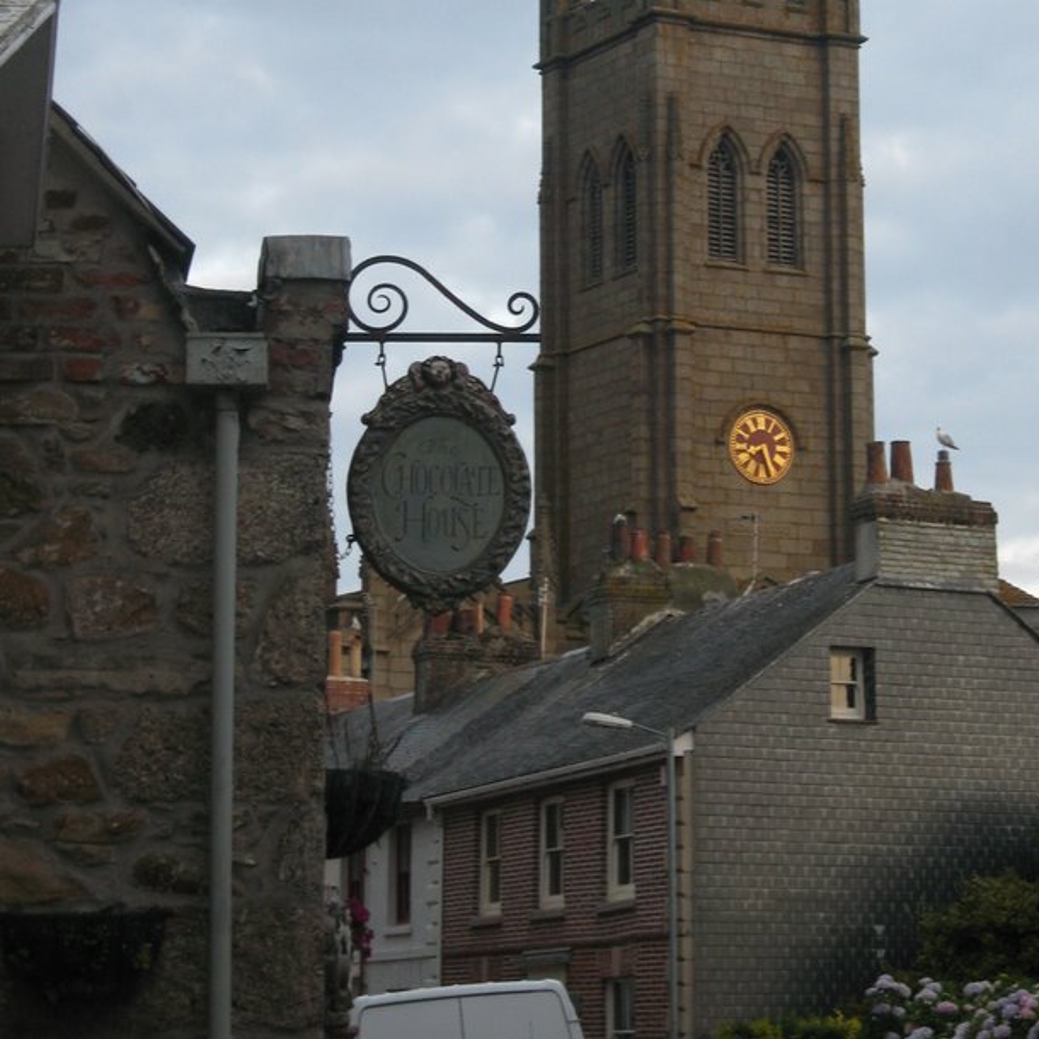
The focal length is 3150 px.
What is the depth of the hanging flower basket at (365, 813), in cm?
1153.1
